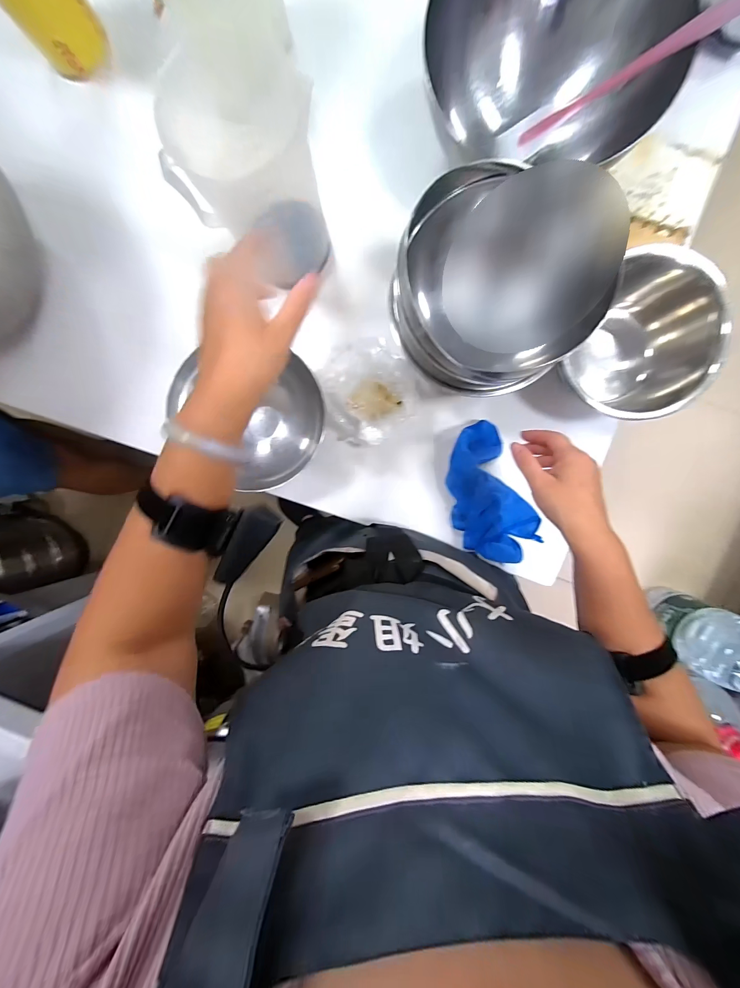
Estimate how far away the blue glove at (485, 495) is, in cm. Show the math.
Edge pixels: (459, 434), (521, 561)
Actual span ≈ 20.6 cm
Span in the image = √((521 − 459)² + (561 − 434)²) = 141 px
Focal length ≈ 330 px
Depth = focal length × actual span / span in the image = 330 × 20.6 / 141 = 48.2 cm
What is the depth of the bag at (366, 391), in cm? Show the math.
Edge pixels: (366, 339), (366, 445)
Actual span ≈ 15.0 cm
Span in the image = 445 − 339 = 106 px
Depth = focal length × actual span / span in the image = 330 × 15.0 / 106 = 46.7 cm
